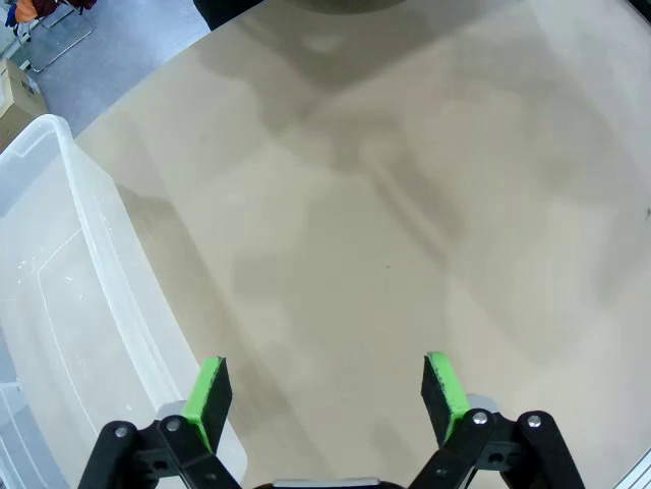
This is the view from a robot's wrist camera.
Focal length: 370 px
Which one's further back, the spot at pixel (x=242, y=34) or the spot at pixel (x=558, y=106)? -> spot at pixel (x=242, y=34)
